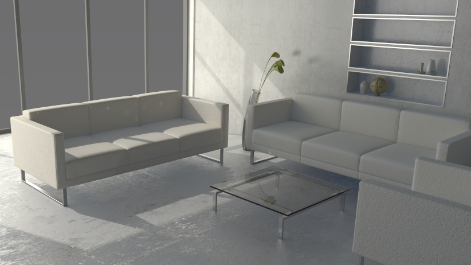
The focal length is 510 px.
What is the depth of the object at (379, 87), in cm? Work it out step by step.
Edge pixels: (371, 90), (386, 80)
Actual size ≈ 17.0 cm
Size in pixels = √((386 − 371)² + (90 − 80)²) = 18 px
Depth = focal length × actual size ÷ size in pixels = 510 × 17.0 ÷ 18 = 481.7 cm
